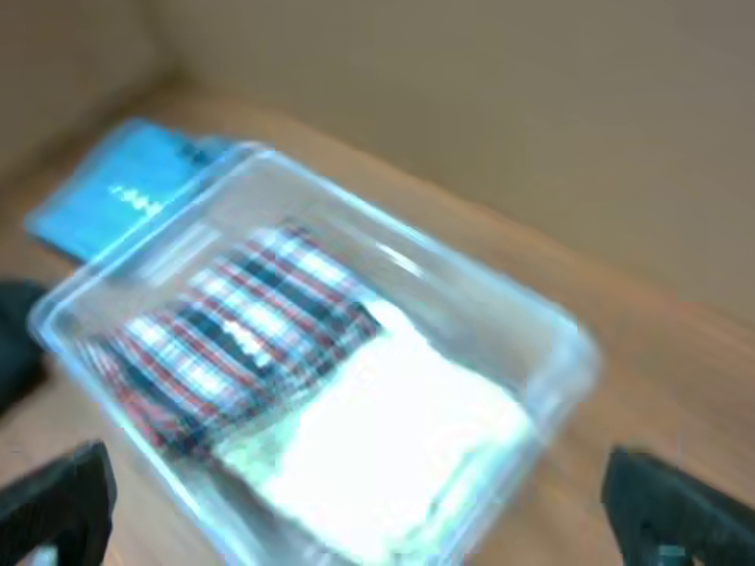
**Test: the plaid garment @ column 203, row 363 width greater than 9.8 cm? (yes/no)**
yes

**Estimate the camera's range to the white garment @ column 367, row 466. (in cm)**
The depth is 42.2 cm.

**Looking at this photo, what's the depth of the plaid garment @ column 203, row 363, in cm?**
I'd say 43.1 cm.

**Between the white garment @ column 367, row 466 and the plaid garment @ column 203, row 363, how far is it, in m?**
About 0.162 m, straight-line.

